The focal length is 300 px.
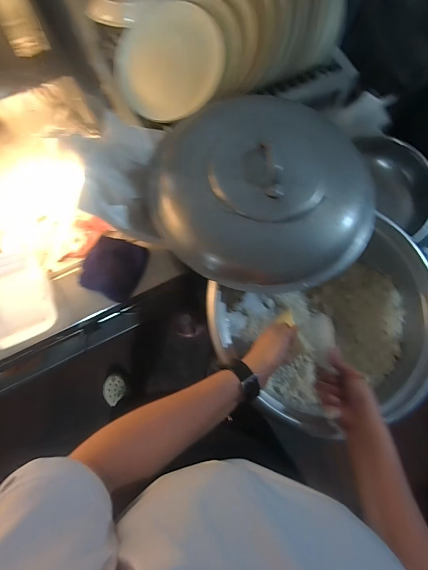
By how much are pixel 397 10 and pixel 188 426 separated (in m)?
1.107

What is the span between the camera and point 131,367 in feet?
4.405

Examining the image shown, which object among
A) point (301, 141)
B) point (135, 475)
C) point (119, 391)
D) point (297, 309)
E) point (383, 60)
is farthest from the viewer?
point (119, 391)

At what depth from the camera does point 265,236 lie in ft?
1.739

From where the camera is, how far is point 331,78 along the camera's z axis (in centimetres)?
65.8

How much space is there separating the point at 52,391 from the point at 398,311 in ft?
4.998

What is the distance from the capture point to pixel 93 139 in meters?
0.491

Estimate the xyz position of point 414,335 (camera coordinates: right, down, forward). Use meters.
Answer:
(0.383, 0.097, 0.564)

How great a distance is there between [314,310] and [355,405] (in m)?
0.268

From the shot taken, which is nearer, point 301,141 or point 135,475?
point 135,475

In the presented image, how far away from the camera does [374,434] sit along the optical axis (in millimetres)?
409

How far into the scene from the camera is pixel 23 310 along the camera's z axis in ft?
1.930

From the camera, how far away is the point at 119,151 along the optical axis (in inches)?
21.04

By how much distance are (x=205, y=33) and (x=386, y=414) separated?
78.2cm

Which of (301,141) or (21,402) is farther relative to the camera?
(21,402)

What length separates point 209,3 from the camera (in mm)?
568

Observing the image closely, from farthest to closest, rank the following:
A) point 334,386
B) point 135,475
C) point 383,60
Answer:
point 383,60, point 334,386, point 135,475

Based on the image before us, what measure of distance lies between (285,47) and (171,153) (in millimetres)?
303

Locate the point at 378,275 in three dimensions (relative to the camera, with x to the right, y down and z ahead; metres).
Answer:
(0.349, -0.020, 0.629)

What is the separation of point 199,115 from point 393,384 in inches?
24.60

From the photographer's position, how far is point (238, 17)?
21.93 inches

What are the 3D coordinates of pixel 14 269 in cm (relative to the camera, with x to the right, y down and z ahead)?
(-38.7, -3.0, 58.6)

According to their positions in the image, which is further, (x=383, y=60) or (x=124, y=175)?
(x=383, y=60)
